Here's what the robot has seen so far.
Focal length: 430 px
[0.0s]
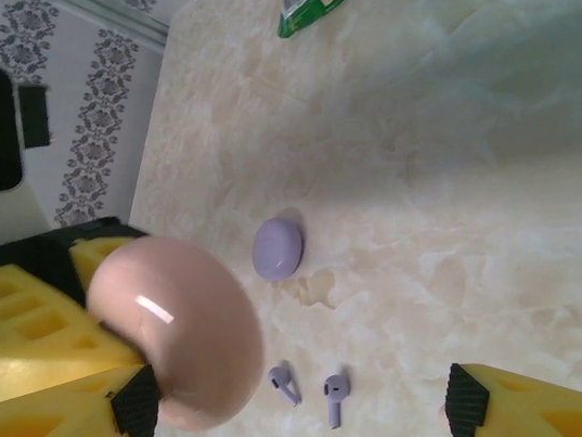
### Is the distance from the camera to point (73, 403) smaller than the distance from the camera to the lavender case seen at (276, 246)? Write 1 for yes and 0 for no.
1

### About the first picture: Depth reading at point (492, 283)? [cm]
20 cm

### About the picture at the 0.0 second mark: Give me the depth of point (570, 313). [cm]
17 cm

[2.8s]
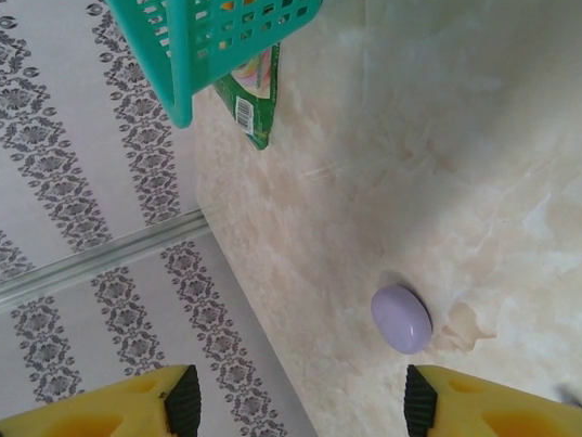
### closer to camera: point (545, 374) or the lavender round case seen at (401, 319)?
point (545, 374)

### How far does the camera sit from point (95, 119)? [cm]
55 cm

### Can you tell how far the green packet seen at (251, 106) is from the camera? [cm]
37 cm

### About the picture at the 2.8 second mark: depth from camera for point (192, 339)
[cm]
78 cm

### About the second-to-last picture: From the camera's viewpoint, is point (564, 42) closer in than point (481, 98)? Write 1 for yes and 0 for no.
1

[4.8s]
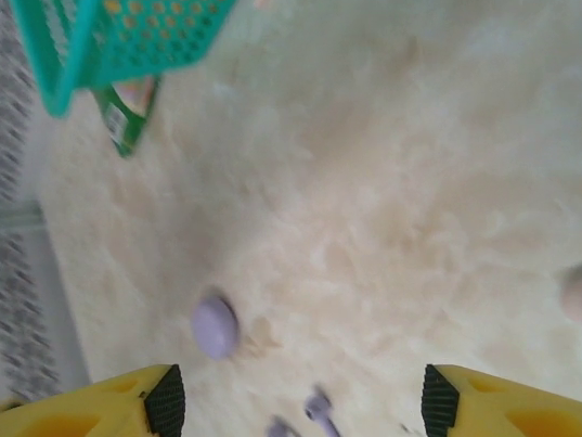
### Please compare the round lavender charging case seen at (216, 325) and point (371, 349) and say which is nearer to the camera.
point (371, 349)

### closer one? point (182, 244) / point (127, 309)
point (182, 244)

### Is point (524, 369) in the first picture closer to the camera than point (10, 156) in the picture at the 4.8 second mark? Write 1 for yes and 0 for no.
1

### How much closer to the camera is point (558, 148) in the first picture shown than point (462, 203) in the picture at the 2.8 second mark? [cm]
3 cm

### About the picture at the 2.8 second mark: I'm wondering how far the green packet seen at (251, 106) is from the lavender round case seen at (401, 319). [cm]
21 cm

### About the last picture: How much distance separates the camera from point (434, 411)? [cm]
9 cm

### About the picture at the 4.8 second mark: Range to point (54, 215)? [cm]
72 cm

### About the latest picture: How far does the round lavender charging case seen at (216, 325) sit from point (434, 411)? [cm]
26 cm

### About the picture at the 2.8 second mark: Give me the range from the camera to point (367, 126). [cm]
26 cm

